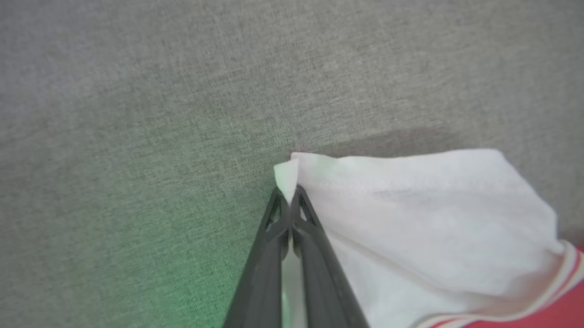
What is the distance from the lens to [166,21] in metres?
0.098

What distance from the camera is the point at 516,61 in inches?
4.50

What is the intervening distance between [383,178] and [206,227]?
85 millimetres

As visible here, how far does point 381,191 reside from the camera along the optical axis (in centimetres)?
10.4

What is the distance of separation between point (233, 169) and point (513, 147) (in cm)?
14.5

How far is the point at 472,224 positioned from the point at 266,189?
100 millimetres

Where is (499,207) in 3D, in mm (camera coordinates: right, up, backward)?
(103, -25, -108)

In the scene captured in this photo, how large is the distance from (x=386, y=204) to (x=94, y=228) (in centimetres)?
13.5

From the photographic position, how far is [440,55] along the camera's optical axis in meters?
0.109

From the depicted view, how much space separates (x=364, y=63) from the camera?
10.6cm

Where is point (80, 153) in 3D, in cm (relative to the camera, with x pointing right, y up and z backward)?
(-9.5, 0.2, -9.9)

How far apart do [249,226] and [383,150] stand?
2.90 inches

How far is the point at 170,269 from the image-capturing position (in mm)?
104

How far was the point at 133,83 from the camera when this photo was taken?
98 millimetres

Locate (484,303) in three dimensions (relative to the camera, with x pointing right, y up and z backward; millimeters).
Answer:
(99, -74, -110)

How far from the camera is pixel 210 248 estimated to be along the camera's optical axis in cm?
10.6

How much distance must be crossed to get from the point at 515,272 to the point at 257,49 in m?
0.169

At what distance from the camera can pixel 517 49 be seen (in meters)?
0.114
